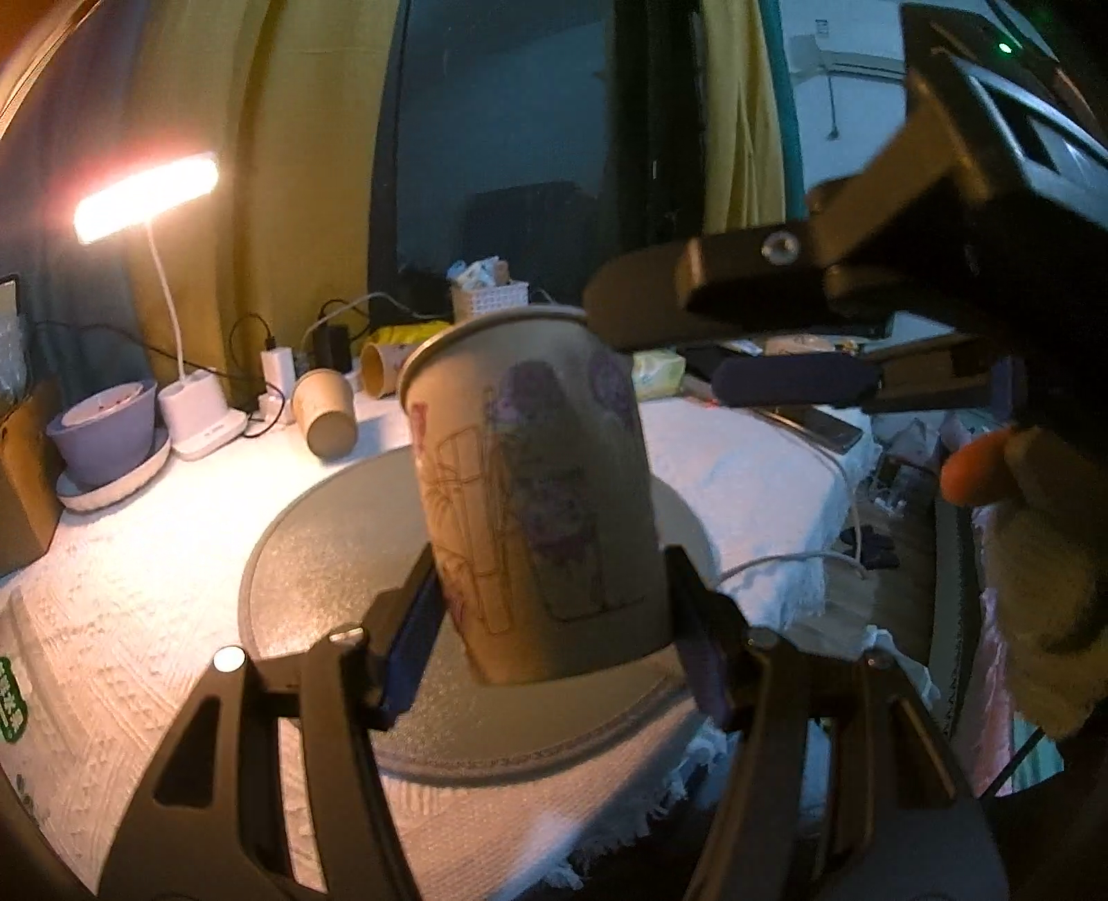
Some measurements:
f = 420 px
If the arm drove the camera straight at either of the paper cup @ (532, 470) or the white desk lamp at the same speed, which would leave more time to stop before impact?
A) the paper cup
B) the white desk lamp
Answer:
B) the white desk lamp
To get the white desk lamp sharp after focusing on the paper cup, would the focus have to move farther out?
A) yes
B) no
Answer:
A) yes
Which direction, as seen by the camera, would carry the white desk lamp toward the paper cup rather than away from it: right or left?
A) right
B) left
Answer:
A) right
Seen through the front of a slide of this image, which side holds the white desk lamp, left or right?
A) right
B) left
Answer:
B) left
